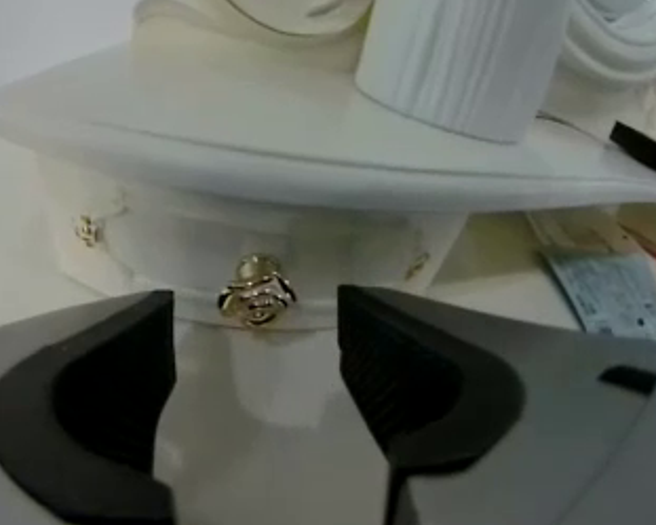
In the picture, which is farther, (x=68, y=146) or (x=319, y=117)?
(x=319, y=117)

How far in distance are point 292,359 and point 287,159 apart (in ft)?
0.296

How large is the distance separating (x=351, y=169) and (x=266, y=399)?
0.303 feet

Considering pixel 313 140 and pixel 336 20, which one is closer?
pixel 313 140

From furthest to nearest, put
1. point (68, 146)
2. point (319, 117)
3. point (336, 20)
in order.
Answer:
point (336, 20) → point (319, 117) → point (68, 146)

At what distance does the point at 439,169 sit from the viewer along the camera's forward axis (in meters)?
0.091

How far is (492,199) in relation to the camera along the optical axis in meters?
0.098

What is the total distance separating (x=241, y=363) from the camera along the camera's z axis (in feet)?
0.424

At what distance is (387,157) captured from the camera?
0.287 ft

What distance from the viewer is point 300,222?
9.3cm

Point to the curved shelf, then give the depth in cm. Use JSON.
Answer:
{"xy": [224, 129], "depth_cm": 7.6}

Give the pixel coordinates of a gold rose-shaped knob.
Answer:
[258,294]

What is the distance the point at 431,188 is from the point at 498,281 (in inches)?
5.67

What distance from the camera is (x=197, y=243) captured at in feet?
0.313

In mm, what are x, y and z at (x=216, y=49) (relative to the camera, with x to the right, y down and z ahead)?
(-59, -113, 137)

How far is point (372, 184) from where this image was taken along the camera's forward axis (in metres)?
0.081

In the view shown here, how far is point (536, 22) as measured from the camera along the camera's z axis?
9.1 cm

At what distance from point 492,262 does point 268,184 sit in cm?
19.0

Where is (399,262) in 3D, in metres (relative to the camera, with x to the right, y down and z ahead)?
(0.026, 0.000, 0.121)
